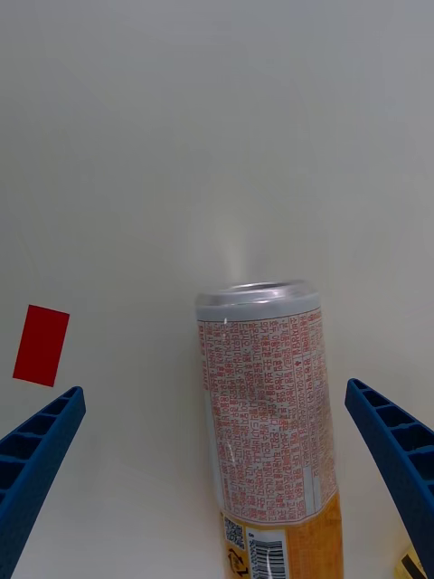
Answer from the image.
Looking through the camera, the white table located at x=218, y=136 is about 17.2 cm away.
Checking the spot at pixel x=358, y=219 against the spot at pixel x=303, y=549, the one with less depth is the spot at pixel x=303, y=549.
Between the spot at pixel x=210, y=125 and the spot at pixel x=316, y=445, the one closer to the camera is the spot at pixel x=316, y=445.
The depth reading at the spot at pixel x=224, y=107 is 17.1 cm.
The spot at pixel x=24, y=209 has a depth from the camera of 16.2 cm.
